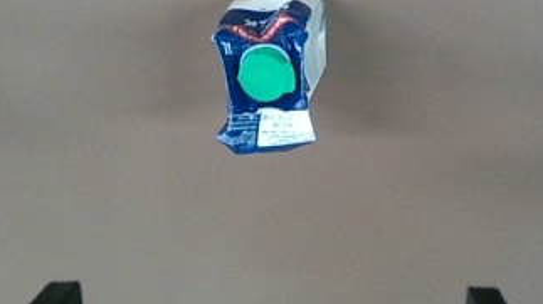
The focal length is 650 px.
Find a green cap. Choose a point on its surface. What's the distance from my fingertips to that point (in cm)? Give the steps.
Where the fingertips would meet: pixel (280, 303), depth: about 16.4 cm
Green cap: pixel (264, 73), depth: about 38.5 cm
Forward = object depth - fingertip depth = 38.5 - 16.4 = 22.1 cm
Right of the fingertips: about -2.4 cm
Down from the fingertips: about -5.6 cm
Straight-line distance = sqrt(forward^2 + right^2 + down^2) = sqrt(22.1^2 + (-2.4)^2 + (-5.6)^2) = 22.9 cm
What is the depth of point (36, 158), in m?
0.611
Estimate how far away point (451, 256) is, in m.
0.628
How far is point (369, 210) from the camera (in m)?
0.617
